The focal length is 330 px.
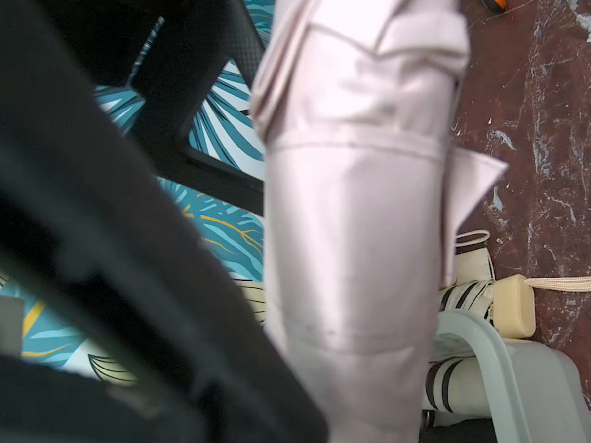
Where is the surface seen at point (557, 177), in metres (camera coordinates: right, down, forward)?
(0.235, -0.037, 0.272)

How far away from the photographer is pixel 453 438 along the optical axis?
28.0 cm

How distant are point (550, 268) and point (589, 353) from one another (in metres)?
0.07

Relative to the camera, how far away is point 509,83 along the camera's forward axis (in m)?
0.33

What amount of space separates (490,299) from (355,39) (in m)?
0.30

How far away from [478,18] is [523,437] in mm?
415

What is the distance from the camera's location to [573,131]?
26.7cm

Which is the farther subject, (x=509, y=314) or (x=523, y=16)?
(x=523, y=16)

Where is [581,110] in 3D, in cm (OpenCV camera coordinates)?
(24.9, -9.1, 26.3)

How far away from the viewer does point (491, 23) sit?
36.3 cm

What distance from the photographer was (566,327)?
246mm

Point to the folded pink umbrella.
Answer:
(350,250)

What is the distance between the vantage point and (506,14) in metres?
0.35

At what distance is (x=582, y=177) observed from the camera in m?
0.25

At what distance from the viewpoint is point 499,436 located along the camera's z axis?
15.0 centimetres
